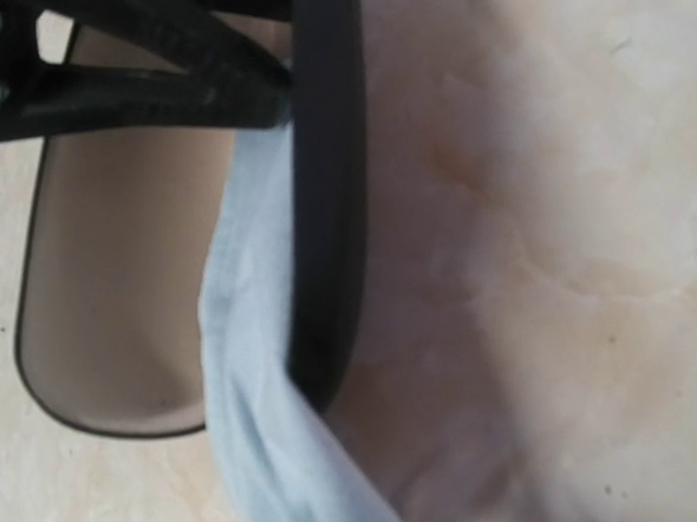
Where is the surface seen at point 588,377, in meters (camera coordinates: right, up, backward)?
(0.046, -0.022, -0.109)

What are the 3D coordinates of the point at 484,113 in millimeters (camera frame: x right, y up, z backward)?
(32, 35, -139)

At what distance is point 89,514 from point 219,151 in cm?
12.1

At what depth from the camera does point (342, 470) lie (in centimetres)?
9.4

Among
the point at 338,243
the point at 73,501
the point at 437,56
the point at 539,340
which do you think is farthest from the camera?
the point at 73,501

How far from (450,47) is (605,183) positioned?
57mm

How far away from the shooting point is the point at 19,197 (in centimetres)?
26.0

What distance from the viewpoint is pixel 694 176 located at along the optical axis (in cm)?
10.8

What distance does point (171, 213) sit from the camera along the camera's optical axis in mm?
177

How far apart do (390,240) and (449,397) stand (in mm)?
40

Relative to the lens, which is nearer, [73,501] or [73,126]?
[73,126]

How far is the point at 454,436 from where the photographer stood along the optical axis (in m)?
0.120

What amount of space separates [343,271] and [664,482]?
0.068 meters

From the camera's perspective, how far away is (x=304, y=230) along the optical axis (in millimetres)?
91

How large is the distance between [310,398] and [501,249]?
0.054 metres

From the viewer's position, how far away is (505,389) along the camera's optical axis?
11.7 centimetres

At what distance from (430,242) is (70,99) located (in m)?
0.087

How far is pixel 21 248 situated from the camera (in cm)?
24.3

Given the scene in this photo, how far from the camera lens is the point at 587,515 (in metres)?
0.101

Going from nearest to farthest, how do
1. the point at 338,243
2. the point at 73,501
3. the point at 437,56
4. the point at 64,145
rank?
1. the point at 338,243
2. the point at 437,56
3. the point at 73,501
4. the point at 64,145

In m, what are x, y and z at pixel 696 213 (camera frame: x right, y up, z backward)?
(0.067, 0.009, -0.106)

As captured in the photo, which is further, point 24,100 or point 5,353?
point 5,353

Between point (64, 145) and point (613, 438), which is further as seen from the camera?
point (64, 145)
